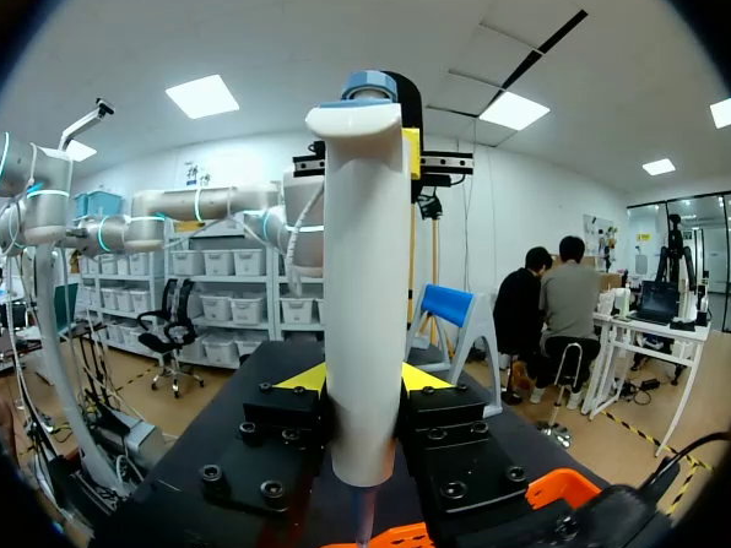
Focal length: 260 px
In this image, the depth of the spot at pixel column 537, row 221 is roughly 2.95 metres.
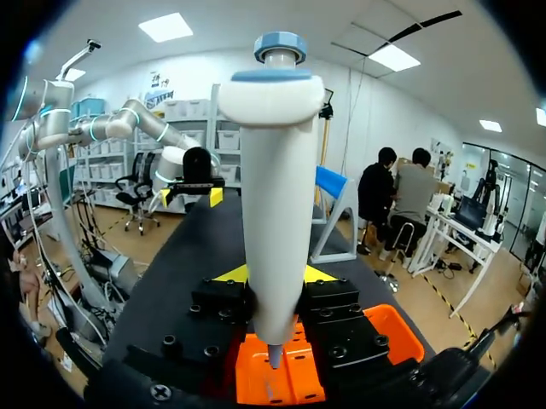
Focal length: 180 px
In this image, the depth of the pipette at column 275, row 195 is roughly 0.06 metres.
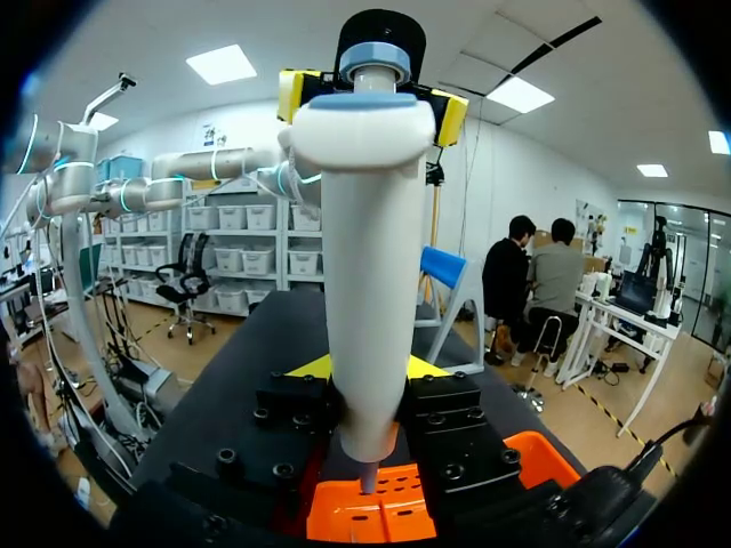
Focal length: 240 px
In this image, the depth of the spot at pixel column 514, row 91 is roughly 1.66 metres.
